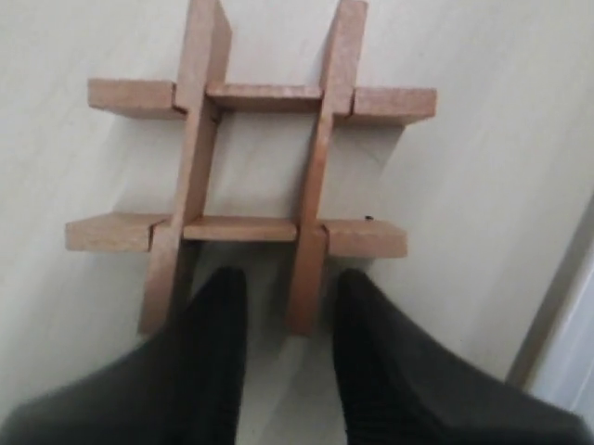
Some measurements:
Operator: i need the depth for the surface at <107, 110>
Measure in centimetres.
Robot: I'd say 10.7 centimetres.
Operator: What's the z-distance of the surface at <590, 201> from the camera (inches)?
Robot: Around 4.9 inches.
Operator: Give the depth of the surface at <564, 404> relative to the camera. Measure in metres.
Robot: It's 0.127 metres away.
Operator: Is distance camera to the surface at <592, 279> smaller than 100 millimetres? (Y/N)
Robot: N
